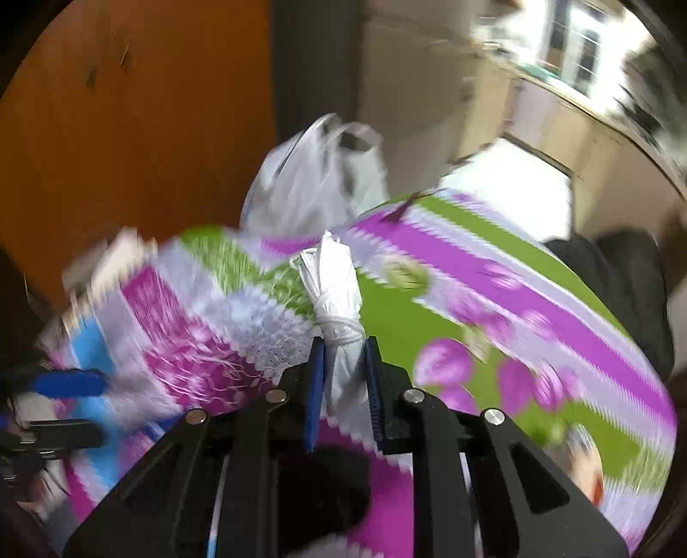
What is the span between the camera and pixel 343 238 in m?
0.245

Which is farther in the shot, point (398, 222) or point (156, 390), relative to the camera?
point (398, 222)

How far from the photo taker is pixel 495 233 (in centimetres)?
26.3

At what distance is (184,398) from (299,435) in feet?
0.453

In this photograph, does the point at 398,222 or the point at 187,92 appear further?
the point at 187,92

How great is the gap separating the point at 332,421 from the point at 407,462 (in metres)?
0.055

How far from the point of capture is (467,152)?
1419mm

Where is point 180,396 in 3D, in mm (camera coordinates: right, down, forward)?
(-118, 80, 148)

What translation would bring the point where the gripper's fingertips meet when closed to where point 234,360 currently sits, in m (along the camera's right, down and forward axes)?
(-0.081, 0.018, 0.040)

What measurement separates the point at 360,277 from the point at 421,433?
0.161 meters

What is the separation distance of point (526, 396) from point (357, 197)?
0.546 meters

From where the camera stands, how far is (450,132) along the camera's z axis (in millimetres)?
874

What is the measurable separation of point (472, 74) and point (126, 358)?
1.493 meters

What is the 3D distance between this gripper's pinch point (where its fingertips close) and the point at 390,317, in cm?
7.4

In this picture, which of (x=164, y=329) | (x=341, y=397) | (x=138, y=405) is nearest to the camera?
(x=341, y=397)

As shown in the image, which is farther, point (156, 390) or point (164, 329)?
point (164, 329)

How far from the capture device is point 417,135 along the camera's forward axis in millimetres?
734

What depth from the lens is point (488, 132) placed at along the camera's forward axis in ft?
5.071

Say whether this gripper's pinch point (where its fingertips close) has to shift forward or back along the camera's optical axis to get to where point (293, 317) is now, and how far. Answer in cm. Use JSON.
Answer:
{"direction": "forward", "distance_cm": 6.2}

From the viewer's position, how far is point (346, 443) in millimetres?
141

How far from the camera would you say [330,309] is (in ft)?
0.383

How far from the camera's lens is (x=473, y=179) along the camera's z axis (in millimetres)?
1384

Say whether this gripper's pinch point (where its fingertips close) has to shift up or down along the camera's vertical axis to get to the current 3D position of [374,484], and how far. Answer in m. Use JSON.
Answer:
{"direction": "down", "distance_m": 0.084}

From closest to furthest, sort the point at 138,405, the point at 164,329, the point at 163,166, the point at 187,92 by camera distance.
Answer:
the point at 138,405 → the point at 164,329 → the point at 187,92 → the point at 163,166

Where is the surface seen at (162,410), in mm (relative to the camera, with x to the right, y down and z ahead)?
(-134, 91, 140)

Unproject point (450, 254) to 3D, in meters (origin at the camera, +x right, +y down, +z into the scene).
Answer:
(0.099, -0.028, 0.237)

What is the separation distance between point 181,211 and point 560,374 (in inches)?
31.76
